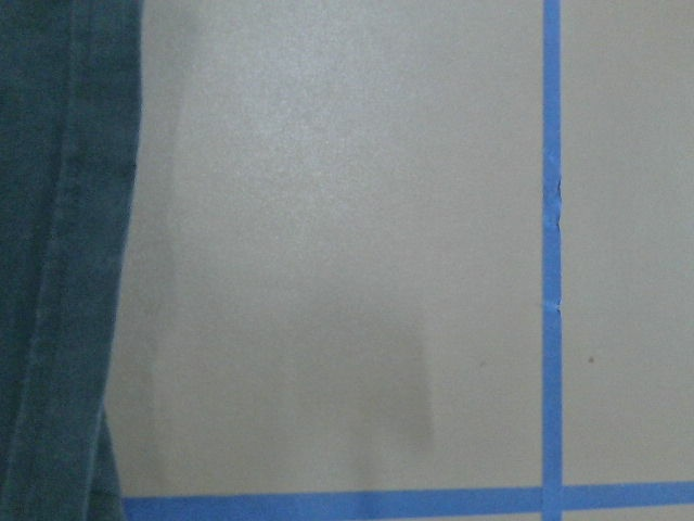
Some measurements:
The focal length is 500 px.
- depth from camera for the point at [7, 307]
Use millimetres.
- 146 mm
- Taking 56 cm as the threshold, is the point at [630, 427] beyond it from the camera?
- Nope
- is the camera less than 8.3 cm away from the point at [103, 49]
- Nope
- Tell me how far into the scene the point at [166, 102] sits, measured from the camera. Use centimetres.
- 17.9 cm
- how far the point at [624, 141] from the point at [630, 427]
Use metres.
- 0.136 m
